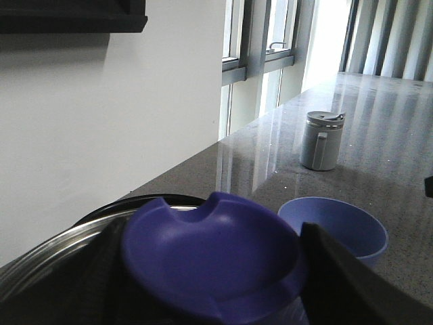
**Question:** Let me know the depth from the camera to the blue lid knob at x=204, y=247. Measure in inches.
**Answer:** Relative to the camera, the blue lid knob at x=204, y=247 sits at a depth of 4.1 inches.

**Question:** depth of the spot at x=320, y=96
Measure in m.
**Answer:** The spot at x=320, y=96 is at a depth of 1.550 meters.

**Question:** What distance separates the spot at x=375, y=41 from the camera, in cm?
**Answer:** The spot at x=375, y=41 appears at a camera distance of 219.5 centimeters.

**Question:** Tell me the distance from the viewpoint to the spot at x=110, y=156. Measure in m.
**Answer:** The spot at x=110, y=156 appears at a camera distance of 0.575 meters.

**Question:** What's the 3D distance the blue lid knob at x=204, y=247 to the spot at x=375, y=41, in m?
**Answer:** The straight-line distance between the blue lid knob at x=204, y=247 and the spot at x=375, y=41 is 2.447 meters.

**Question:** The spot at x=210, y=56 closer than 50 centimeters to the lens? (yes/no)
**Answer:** no

